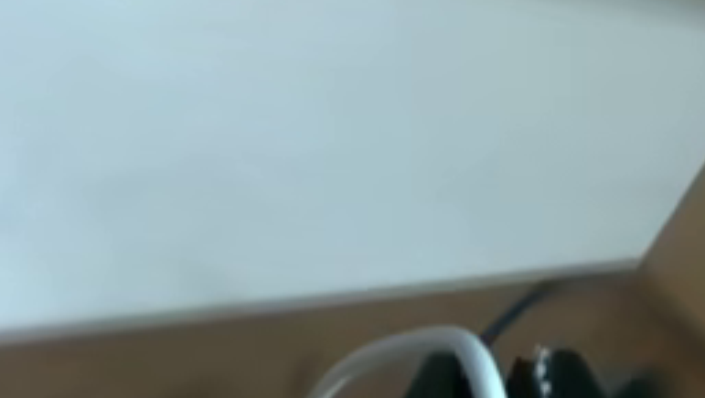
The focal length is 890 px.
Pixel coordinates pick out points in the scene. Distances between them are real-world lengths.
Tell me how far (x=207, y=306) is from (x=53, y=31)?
1.045ft

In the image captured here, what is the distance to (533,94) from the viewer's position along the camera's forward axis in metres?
0.825

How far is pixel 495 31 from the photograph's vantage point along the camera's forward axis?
0.743 metres

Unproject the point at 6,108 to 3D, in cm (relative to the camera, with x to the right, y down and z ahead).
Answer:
(-21.2, -5.9, 59.8)

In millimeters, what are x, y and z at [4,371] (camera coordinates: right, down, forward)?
(-243, 120, 706)

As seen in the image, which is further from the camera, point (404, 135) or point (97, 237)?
point (404, 135)

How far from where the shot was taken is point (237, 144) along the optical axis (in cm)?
70.5

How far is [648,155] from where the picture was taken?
995mm

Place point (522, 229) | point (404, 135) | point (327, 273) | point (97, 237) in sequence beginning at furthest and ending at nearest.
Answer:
point (522, 229) → point (327, 273) → point (404, 135) → point (97, 237)

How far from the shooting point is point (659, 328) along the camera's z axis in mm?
1060

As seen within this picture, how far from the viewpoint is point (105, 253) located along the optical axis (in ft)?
2.371

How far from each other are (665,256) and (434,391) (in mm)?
1108

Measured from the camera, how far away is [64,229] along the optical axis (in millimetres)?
687

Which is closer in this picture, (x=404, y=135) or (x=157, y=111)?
(x=157, y=111)

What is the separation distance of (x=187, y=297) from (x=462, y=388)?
2.393 feet

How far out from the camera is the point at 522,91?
81.6 cm

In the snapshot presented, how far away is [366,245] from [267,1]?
310mm

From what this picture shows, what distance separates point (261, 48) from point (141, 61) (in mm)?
83

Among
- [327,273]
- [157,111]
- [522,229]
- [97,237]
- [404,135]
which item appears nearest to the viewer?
[157,111]

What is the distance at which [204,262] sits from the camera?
0.781 metres

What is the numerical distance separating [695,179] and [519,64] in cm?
41.2

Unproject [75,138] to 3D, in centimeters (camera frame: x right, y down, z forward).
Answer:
(-18.2, -4.3, 63.7)
